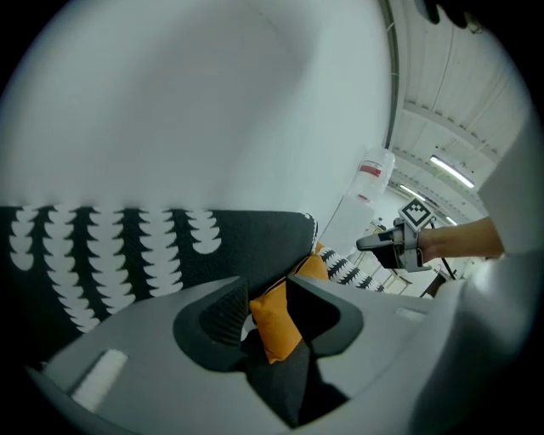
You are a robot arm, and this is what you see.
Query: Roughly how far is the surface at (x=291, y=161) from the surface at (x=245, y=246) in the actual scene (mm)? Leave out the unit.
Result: 245
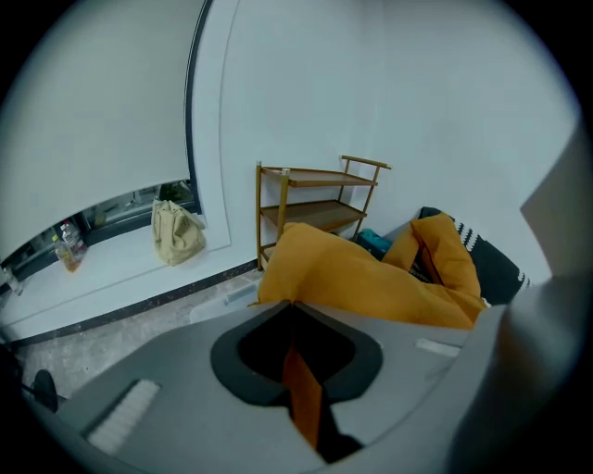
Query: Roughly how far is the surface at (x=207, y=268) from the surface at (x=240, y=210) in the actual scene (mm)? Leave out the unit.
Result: 388
